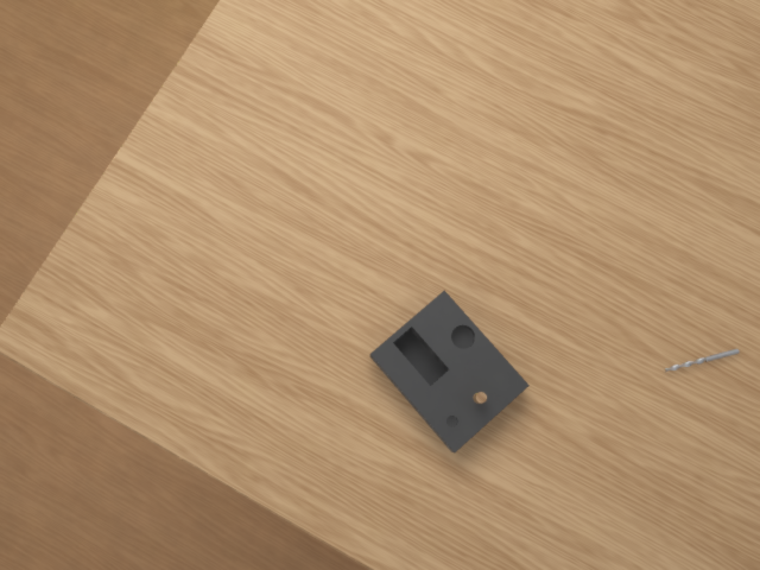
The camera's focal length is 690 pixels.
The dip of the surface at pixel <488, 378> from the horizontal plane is 0°.
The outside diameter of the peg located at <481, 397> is 0.9cm.
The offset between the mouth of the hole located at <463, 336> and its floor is 1.0cm.
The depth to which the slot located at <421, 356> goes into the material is 2.4cm.
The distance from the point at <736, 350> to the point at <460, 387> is 27.0cm.
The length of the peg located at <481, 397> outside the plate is 1.6cm.
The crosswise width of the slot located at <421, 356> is 2.3cm.
